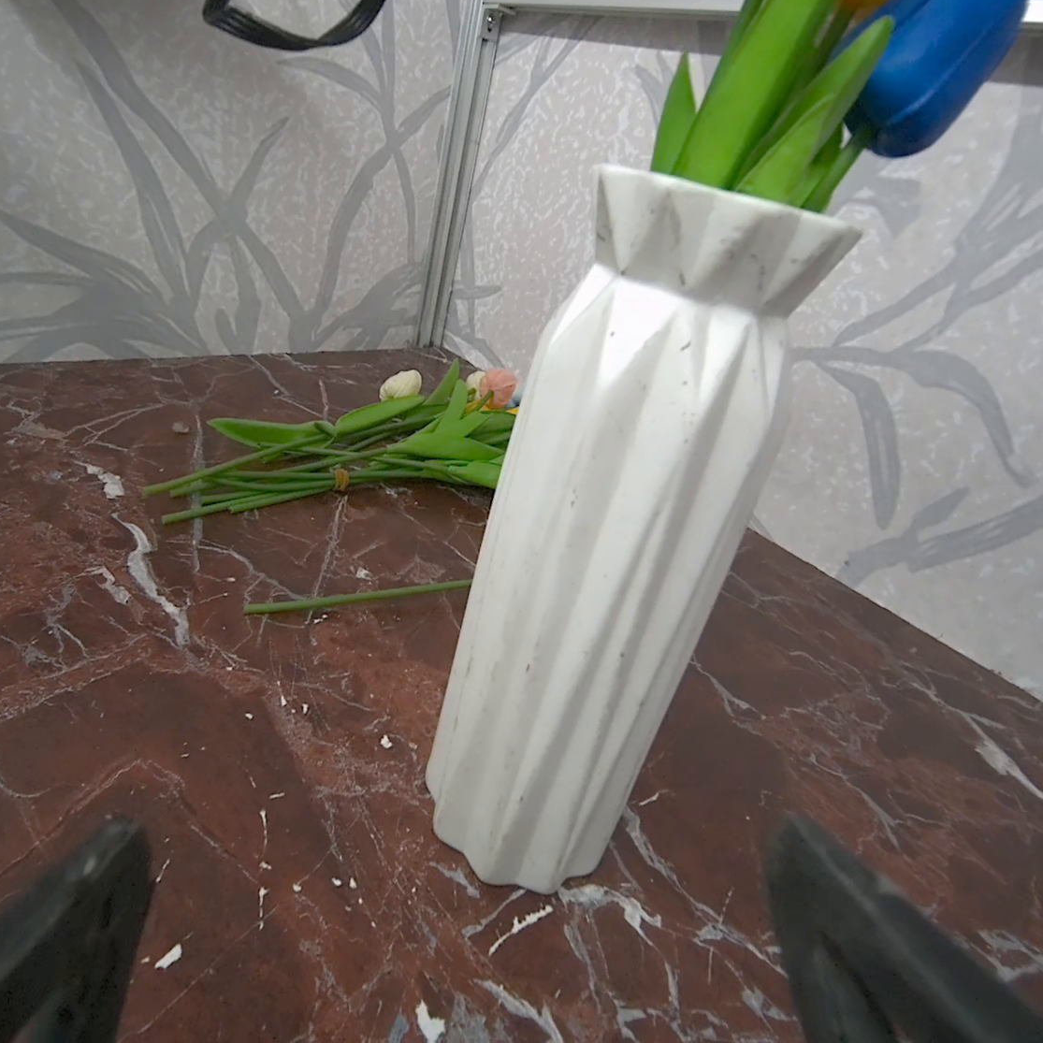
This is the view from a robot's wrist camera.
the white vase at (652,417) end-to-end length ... 9.3 inches.
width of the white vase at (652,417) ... 2.9 inches.
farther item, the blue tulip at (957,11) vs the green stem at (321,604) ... The green stem.
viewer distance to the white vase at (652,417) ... 6.6 inches.
